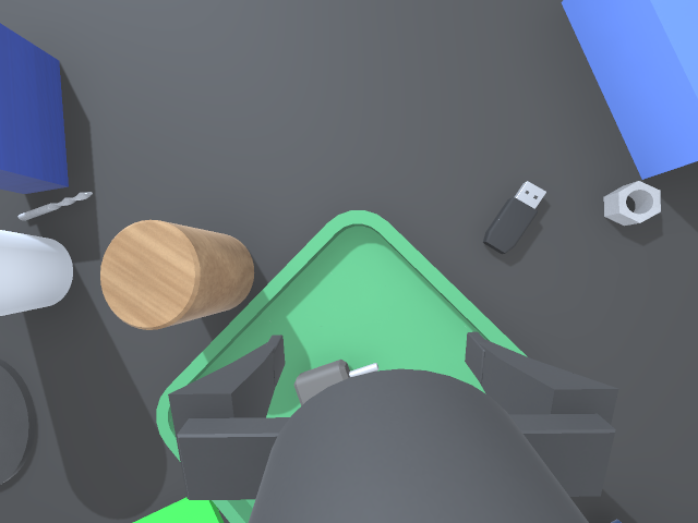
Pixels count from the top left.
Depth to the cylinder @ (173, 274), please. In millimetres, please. I'd say 126mm.
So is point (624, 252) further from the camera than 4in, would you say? Yep
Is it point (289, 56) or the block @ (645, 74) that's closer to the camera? the block @ (645, 74)
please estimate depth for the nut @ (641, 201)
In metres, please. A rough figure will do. It's roughly 0.15m from the lens.
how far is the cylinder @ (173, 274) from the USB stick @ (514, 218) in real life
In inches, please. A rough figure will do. Straight line: 7in.
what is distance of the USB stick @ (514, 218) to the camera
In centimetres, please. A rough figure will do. Somewhere near 15cm.
